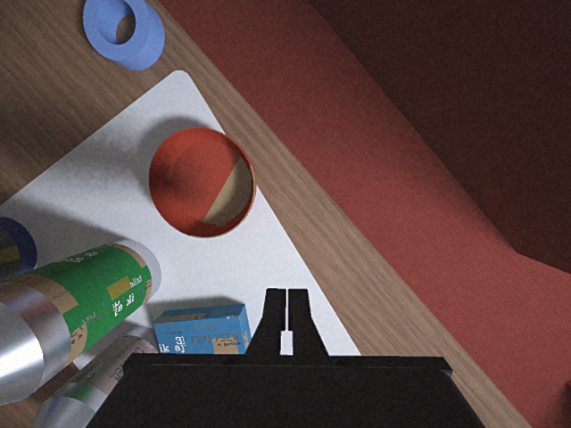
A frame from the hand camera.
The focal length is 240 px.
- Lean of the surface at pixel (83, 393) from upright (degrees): 0
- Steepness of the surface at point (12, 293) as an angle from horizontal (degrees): 90
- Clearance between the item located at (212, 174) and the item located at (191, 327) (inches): 3.0
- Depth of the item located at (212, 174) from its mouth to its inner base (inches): 0.8
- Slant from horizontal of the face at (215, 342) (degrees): 0
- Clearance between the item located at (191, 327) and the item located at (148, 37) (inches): 8.8
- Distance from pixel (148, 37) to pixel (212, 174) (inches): 4.4
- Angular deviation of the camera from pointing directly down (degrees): 11
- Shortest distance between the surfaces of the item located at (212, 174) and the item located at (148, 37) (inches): 2.7
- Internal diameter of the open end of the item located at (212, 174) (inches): 3.4
